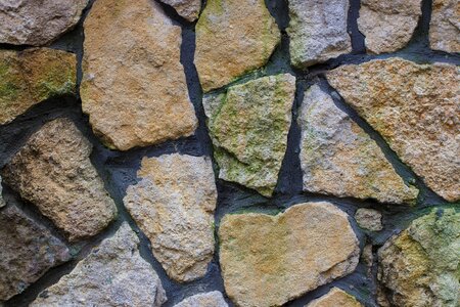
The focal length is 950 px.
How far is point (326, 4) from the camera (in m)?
2.067
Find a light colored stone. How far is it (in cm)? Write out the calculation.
Location: (176, 212)
Opposite edges: (167, 156), (188, 280)
Span in the image = √((188 - 167)² + (280 - 156)²) = 126 px
Real span ≈ 28.0 cm
Depth = focal length · real span / span in the image = 950 · 28.0 / 126 = 211.1 cm
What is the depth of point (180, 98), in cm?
209.5
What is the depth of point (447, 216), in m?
2.041
